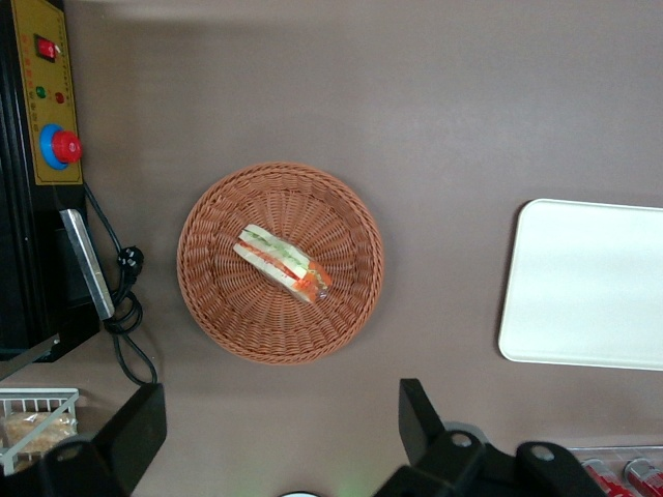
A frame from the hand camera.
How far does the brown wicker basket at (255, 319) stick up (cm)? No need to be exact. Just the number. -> 6
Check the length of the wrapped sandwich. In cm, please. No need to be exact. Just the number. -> 16
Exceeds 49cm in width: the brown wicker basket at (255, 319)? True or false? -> false
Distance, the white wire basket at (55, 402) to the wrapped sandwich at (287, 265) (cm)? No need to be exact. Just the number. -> 46
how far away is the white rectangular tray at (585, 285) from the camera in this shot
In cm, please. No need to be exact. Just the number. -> 64
